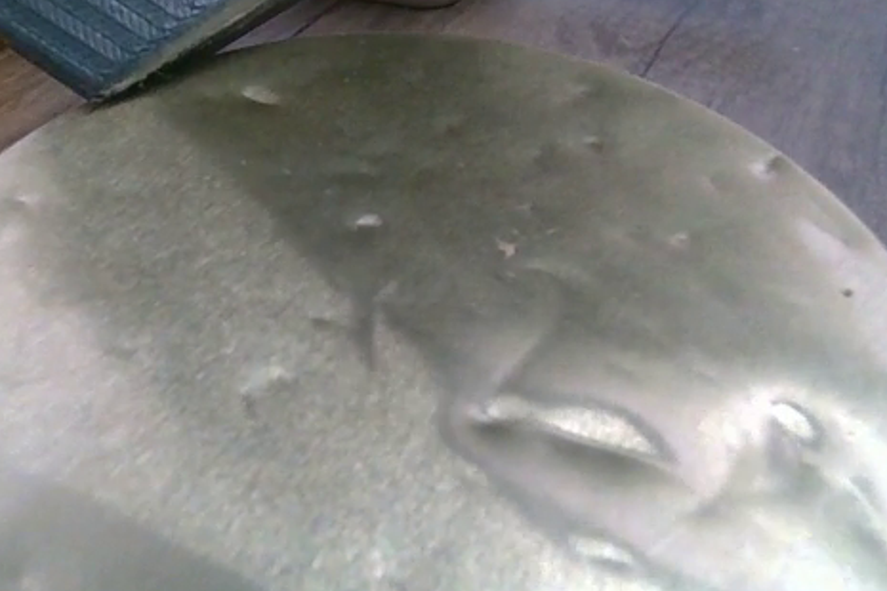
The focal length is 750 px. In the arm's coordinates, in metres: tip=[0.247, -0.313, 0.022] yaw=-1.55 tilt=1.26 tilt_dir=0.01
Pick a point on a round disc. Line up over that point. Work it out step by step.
Round disc: pixel (346, 382)
Spot straight below the gripper: (382, 551)
Error right in the image: about -0.003 m
Error up in the image: about -0.015 m (measured in the arm's xy plane; from this camera angle, the point appears above the landing spot)
Image right, in the arm's axes = (cos(yaw), sin(yaw)) = (cos(-1.55), sin(-1.55)) = (0.021, -1.000)
Image up, in the arm's axes = (-sin(yaw), cos(yaw)) = (1.000, 0.021)
Move = error right * image right + error up * image up = -0.003 * (0.021, -1.000) + (-0.015) * (1.000, 0.021) = (-0.015, 0.003) m
Goal = tip + move = (0.247, -0.313) + (-0.015, 0.003) = (0.232, -0.310) m
Distance to move = sqrt((-0.015)^2 + 0.003^2) = 0.015 m
Lined up to begin with (within 0.02 m)? 0.015 < 0.02, so yes
